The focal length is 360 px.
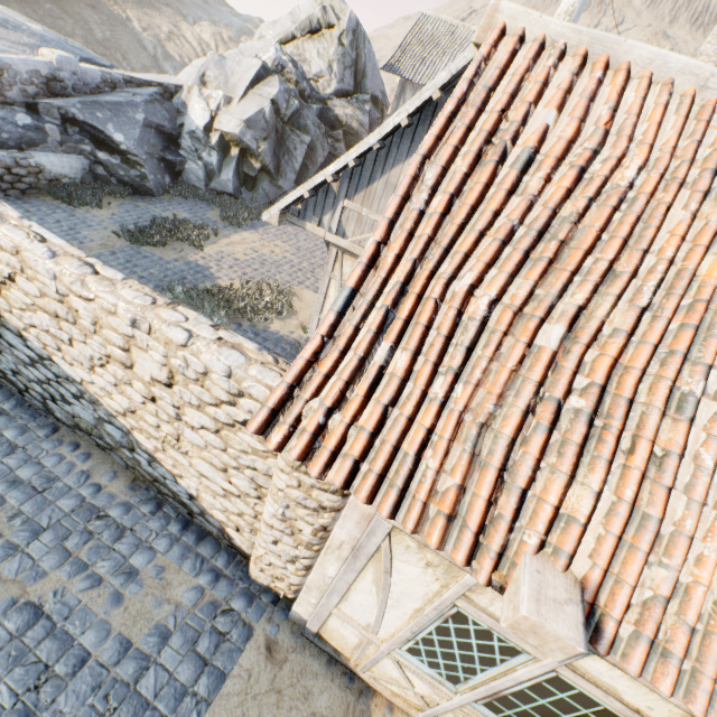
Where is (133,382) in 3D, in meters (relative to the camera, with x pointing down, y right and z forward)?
(0.26, -2.44, 3.89)

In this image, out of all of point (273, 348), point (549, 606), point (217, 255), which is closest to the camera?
point (549, 606)

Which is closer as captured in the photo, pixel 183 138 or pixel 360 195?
pixel 360 195

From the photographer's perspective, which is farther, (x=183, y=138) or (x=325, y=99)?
(x=325, y=99)

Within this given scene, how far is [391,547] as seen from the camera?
275cm

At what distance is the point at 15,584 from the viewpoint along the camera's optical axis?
12.7ft

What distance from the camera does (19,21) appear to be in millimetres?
14258

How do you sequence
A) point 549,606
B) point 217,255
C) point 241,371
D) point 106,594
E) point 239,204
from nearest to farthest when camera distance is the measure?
point 549,606, point 241,371, point 106,594, point 217,255, point 239,204

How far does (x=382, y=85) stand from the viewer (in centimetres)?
1634

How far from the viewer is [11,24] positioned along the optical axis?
1352 cm

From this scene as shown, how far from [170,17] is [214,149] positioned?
56.9 meters

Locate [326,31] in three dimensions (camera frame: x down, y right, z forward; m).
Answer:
(-13.71, -1.34, 15.05)

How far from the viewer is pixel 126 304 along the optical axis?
3.38m

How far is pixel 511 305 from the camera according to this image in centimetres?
268

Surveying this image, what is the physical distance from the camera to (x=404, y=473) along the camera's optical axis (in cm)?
247

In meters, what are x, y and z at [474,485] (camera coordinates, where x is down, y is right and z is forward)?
(0.87, 0.80, 2.47)

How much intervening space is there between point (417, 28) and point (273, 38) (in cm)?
834

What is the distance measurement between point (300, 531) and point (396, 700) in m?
2.34

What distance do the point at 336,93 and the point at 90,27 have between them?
1568 inches

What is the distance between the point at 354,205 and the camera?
5445 mm

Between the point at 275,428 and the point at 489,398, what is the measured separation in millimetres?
1584

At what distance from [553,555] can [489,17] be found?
4.62 m

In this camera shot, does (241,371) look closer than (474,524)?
No
